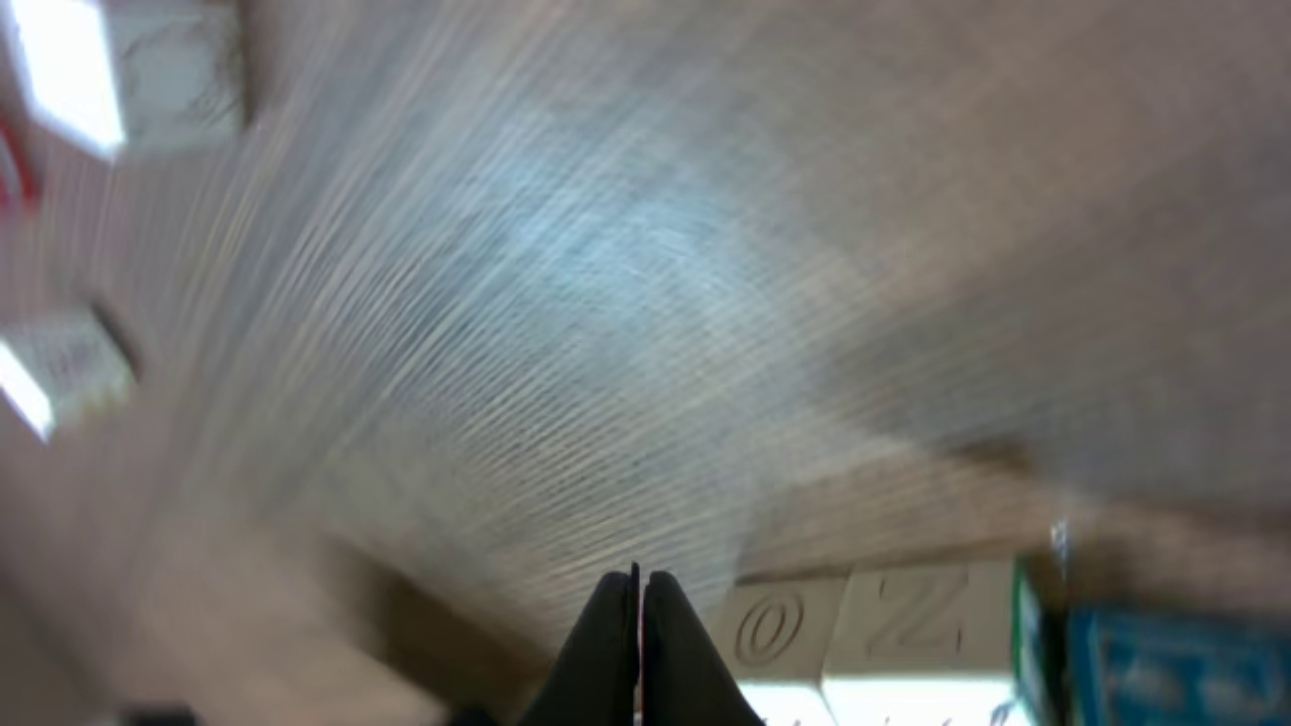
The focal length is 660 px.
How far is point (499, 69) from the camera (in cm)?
12.2
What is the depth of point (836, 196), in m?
0.10
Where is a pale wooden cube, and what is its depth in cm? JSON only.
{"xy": [65, 370], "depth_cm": 23.7}
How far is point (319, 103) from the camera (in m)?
0.15
